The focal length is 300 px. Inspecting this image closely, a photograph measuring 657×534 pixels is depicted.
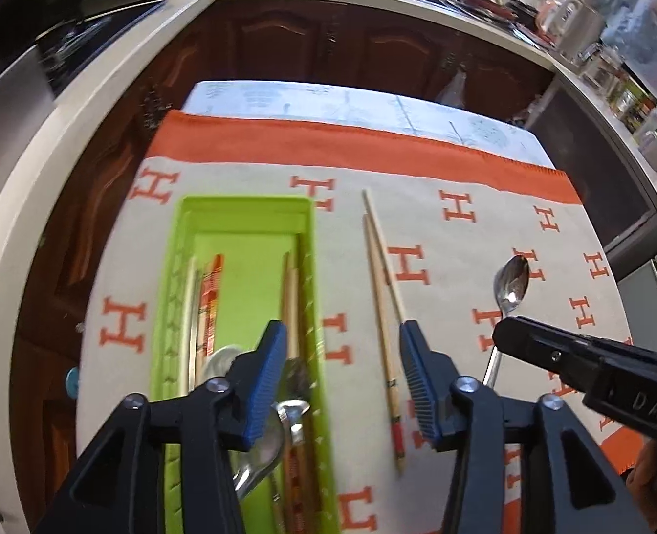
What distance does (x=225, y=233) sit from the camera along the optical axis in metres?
0.27

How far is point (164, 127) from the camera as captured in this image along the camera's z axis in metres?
0.30

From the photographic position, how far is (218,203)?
24.1 centimetres

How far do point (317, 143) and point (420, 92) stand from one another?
0.68 m

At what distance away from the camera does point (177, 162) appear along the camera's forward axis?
0.30 metres

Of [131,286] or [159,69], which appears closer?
[131,286]

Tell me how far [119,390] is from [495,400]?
0.26 metres

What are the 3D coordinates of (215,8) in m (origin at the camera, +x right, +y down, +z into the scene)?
(-0.307, -0.654, 0.517)

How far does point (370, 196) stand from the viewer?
1.035 feet

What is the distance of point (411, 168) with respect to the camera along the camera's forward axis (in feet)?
1.15

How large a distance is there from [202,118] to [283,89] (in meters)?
0.14

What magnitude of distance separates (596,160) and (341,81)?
807mm

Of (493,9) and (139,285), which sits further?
(493,9)

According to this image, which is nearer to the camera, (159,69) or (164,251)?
(164,251)

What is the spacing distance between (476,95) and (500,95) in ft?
0.31

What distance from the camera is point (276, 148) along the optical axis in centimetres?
33.0

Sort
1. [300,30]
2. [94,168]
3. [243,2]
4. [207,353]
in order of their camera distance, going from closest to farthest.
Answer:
[207,353] → [94,168] → [243,2] → [300,30]

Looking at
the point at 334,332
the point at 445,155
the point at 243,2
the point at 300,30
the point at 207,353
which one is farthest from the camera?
the point at 300,30

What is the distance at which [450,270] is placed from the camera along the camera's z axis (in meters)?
0.29

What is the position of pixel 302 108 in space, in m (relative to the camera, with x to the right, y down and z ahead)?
(-0.040, -0.224, 0.384)

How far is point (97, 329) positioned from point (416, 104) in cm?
53.8

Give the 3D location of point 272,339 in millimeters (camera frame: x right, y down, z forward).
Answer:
(-21, 28, 112)

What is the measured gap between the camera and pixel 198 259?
25.3cm
